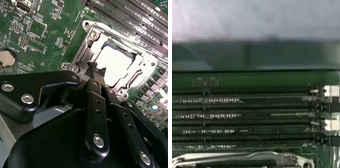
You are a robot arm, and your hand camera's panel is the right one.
Give me the range from the camera to pixel (280, 100). Measure in cm.
17.9 cm
Check: pixel (287, 124) nearer than 7.1 cm to camera?
no
Can you tell if pixel (327, 83) is closer to the camera than pixel (283, 58)?
no
Estimate how far from the lens pixel (221, 116) is. Measure in cm.
17.8 cm
For this image, determine the depth of pixel (221, 93). Measure in cm.
17.8 cm
depth from camera for pixel (295, 120)
Measure in cm.
17.9 cm
